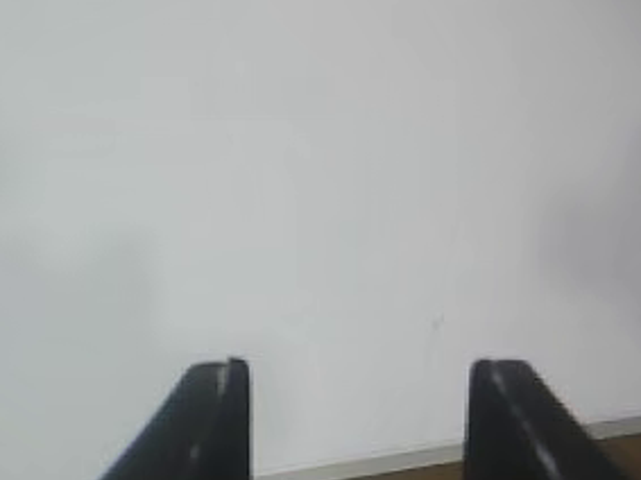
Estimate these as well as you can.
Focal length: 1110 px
**Question:** Pixel x=454, y=408 and pixel x=313, y=46: which one is nearer to the camera?
**Answer:** Should be pixel x=454, y=408.

**Question:** Pixel x=21, y=413 and pixel x=103, y=71: which one is nearer to the camera?
**Answer:** Should be pixel x=21, y=413.

**Question:** Depth of pixel x=300, y=127 from the viewer (centimeters)? Roughly is fine.
**Answer:** 32 cm.

**Question:** how far apart pixel x=21, y=413 and pixel x=103, y=71
[centimeters] Roughly is fine.
**Answer:** About 11 cm.

**Question:** Can you measure pixel x=173, y=281 to pixel x=313, y=46 (centimeters)? Roughly is fine.
**Answer:** Just about 9 cm.

**Question:** depth of pixel x=173, y=281
[centimeters] Roughly is fine.
**Answer:** It's 30 cm away.

